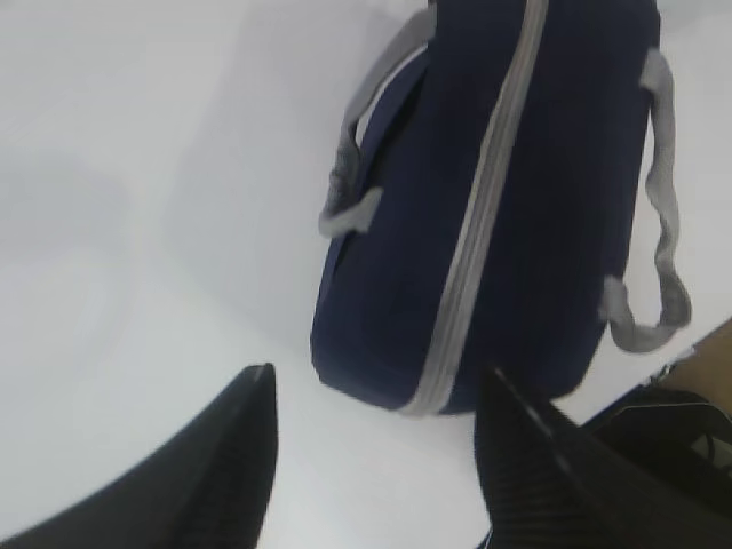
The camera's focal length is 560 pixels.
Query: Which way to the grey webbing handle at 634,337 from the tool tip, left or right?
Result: right
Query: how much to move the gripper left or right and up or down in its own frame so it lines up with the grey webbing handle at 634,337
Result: 13.5 cm to the right; 7.2 cm down
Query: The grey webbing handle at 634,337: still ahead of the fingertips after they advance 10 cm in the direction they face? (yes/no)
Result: yes
